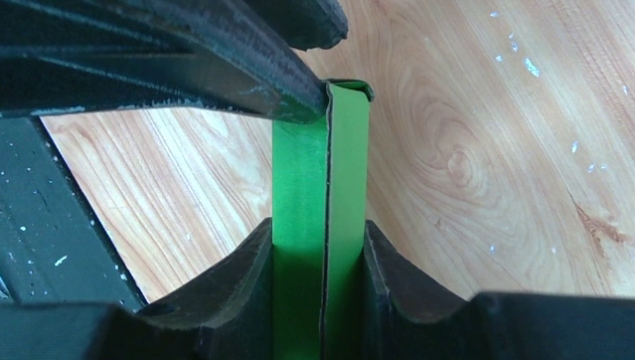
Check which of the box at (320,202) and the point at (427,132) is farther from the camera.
point at (427,132)
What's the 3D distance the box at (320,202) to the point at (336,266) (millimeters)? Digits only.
16
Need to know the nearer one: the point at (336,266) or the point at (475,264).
point at (336,266)
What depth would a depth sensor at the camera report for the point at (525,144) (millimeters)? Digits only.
180
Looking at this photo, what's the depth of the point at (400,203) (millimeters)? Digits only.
191
